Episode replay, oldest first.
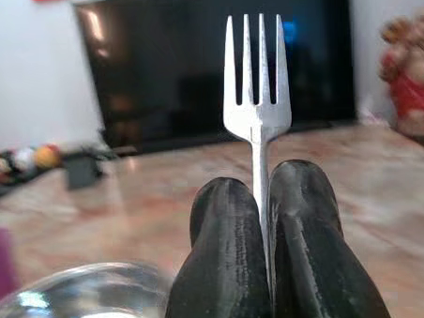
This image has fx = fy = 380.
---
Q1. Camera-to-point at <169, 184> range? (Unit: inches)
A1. 28.5 inches

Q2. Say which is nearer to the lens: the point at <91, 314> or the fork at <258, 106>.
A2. The fork at <258, 106>

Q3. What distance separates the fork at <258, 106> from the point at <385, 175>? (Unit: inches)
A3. 20.5 inches

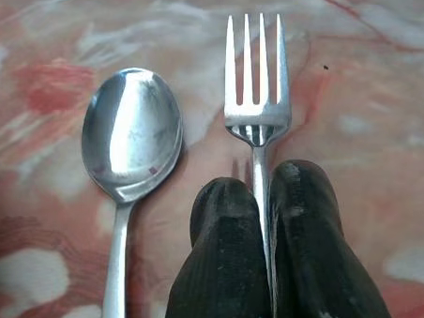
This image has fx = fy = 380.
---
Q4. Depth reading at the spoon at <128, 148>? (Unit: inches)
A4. 5.6 inches

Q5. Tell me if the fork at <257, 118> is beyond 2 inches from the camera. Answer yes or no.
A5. Yes

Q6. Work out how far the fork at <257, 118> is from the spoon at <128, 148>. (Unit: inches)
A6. 1.9 inches

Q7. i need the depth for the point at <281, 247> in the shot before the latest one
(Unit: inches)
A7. 2.8 inches

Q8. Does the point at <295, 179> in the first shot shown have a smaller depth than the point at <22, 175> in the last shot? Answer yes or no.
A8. Yes

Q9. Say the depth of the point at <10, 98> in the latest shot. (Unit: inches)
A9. 7.8 inches

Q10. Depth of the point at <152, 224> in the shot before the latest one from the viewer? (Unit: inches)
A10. 21.5 inches

